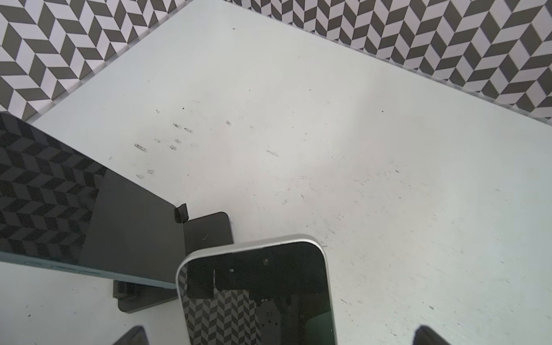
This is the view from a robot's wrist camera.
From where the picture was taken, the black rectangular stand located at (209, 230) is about 27.7 cm away.
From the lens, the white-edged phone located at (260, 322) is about 13.0 cm away.
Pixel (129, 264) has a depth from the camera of 17.8 cm.
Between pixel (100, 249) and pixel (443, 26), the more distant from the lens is pixel (443, 26).
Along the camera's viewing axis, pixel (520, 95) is 40.8 cm out.
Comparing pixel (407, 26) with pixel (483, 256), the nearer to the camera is pixel (483, 256).
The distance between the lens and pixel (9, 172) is 12.8 cm.
